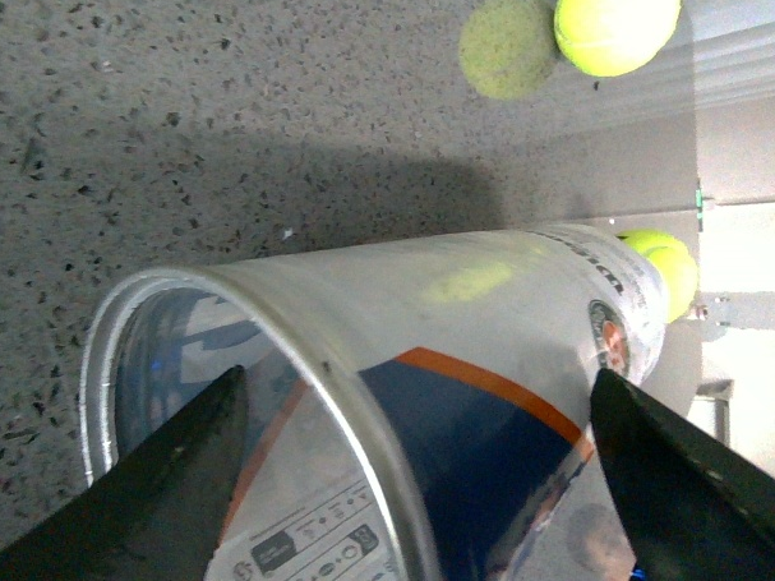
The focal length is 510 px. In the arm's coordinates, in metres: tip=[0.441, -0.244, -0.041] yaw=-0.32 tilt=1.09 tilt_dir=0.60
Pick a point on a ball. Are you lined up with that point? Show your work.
Ball: at (617, 13)
Going straight down, the gripper lands at: (410, 389)
Gap right in the picture ≈ 0.171 m
Gap up in the picture ≈ 0.205 m
Picture right, in the arm's axes = (cos(yaw), sin(yaw)) = (cos(-0.32), sin(-0.32)) = (0.949, -0.315)
Picture up, in the arm's axes = (-sin(yaw), cos(yaw)) = (0.315, 0.949)
Move = gap right × picture right + gap up × picture up = 0.171 × (0.949, -0.315) + 0.205 × (0.315, 0.949) = (0.227, 0.141) m
Target = tip + move = (0.441, -0.244) + (0.227, 0.141) = (0.668, -0.103) m
Length of the move = √(0.227² + 0.141²) = 0.267 m
Lined up (within 0.02 m)? 0.267 ≥ 0.02, so no
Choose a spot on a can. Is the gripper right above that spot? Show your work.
Can: at (421, 369)
Going straight down, the gripper lands at: (410, 389)
Gap right in the picture ≈ -0.022 m (measured parallel to the ground, though from here the point appears right of the landing spot)
Gap up in the picture ≈ 0.001 m
Picture right, in the arm's axes = (cos(yaw), sin(yaw)) = (cos(-0.32), sin(-0.32)) = (0.949, -0.315)
Picture up, in the arm's axes = (-sin(yaw), cos(yaw)) = (0.315, 0.949)
Move = gap right × picture right + gap up × picture up = -0.022 × (0.949, -0.315) + 0.001 × (0.315, 0.949) = (-0.021, 0.008) m
Target = tip + move = (0.441, -0.244) + (-0.021, 0.008) = (0.420, -0.236) m
Length of the move = √((-0.021)² + 0.008²) = 0.022 m
Lined up (within 0.02 m)? 0.022 ≥ 0.02, so no
